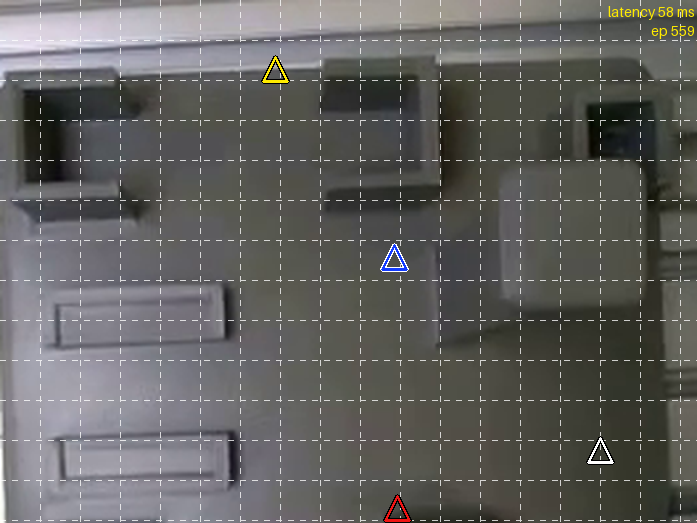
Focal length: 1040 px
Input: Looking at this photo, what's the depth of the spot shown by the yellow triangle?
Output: Looks like 35.1 cm.
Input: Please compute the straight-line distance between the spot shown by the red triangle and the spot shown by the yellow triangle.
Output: I get 14.9 cm.
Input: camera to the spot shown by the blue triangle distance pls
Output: Maybe 34.4 cm.
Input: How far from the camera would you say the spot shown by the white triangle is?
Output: About 34.3 cm.
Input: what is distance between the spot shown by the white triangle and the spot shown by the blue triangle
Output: Around 9.3 cm, point to point.
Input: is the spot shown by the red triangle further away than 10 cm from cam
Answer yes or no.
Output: Yes
